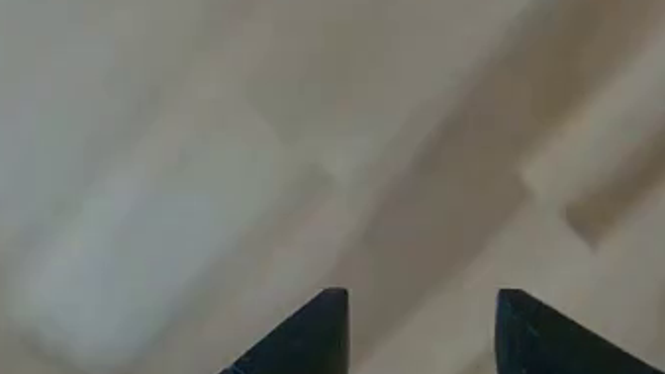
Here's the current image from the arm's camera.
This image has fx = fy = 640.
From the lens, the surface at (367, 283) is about 9.7 in away.
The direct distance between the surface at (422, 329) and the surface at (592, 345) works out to 6.9 in.
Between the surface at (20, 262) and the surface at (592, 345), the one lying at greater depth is the surface at (20, 262).
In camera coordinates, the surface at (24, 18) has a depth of 8.9 in.
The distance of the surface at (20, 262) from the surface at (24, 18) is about 3.5 in.
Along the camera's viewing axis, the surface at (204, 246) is 9.6 in out.
